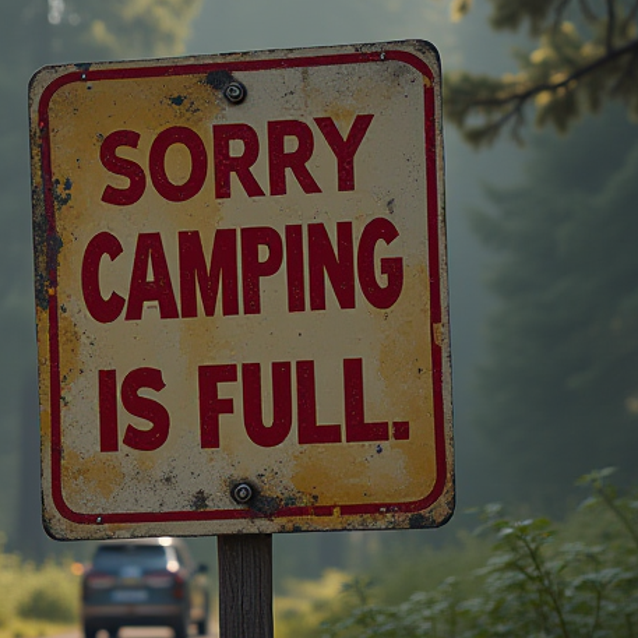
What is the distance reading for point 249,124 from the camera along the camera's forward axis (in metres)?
3.13

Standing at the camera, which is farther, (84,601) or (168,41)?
(168,41)

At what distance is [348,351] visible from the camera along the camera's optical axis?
9.89 feet

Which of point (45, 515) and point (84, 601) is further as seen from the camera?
point (84, 601)

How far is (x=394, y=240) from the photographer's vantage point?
120 inches

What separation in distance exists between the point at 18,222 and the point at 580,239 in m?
18.5

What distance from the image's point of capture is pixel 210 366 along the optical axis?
302 centimetres

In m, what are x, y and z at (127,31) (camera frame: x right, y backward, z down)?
(-6.40, -41.38, -9.50)

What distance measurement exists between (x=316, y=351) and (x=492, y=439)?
33411mm

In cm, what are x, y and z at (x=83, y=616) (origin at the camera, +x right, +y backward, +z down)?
(-379, -1903, 477)

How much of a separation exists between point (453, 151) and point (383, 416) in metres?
64.9

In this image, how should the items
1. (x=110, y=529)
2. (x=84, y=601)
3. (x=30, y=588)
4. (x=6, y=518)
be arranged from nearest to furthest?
(x=110, y=529)
(x=84, y=601)
(x=30, y=588)
(x=6, y=518)

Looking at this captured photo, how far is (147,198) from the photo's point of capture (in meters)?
3.10

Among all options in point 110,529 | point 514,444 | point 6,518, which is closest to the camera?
point 110,529

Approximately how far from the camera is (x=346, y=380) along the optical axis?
9.89 feet

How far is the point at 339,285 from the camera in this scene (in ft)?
10.00

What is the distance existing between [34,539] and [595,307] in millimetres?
19861

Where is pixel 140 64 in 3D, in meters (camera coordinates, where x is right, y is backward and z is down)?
(-0.46, -3.19, -0.65)

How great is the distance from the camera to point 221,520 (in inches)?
117

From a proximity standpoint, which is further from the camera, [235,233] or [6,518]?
[6,518]

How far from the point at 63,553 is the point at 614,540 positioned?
37.4 m

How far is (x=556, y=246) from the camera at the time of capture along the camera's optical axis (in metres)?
33.4

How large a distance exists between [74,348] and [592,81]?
22.3 feet
